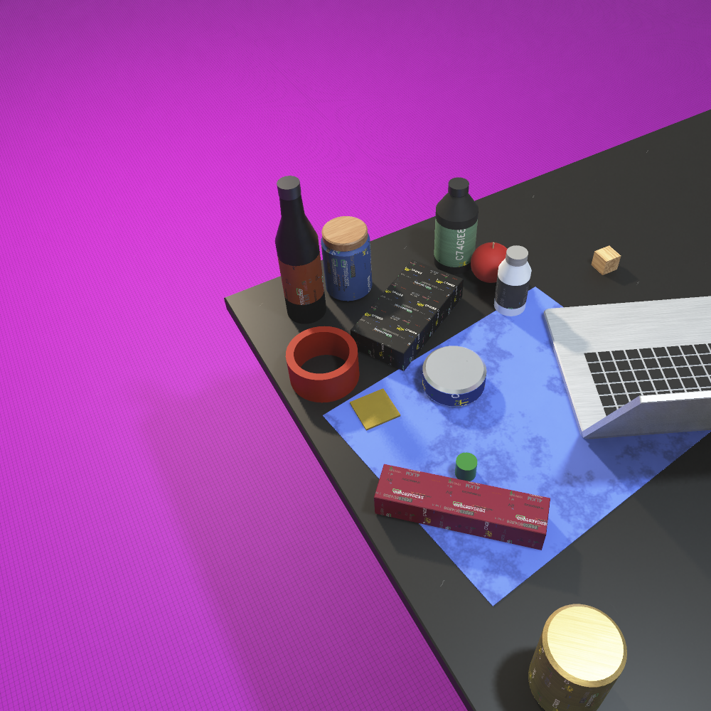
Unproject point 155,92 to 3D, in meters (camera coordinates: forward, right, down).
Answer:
(2.856, -0.788, -1.037)

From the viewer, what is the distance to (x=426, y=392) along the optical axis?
97.6 cm

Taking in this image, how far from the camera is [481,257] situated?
108.9 centimetres

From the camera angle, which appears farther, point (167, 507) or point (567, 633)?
point (167, 507)

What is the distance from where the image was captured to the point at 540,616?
77.8 cm

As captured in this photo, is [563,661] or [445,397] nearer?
[563,661]

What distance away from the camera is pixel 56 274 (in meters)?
2.16

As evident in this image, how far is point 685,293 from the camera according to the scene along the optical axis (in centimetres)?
108.8

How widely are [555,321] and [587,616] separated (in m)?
0.48

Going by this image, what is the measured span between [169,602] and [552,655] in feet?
3.33

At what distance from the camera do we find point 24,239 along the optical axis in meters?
2.28

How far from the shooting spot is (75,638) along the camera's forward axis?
1.43 metres

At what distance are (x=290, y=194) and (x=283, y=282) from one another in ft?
0.50

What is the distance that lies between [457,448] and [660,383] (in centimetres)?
28.8

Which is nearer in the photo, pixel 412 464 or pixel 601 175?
pixel 412 464

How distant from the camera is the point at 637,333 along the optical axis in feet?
3.35

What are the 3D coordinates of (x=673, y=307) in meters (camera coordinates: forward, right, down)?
(1.051, 0.461, -0.070)
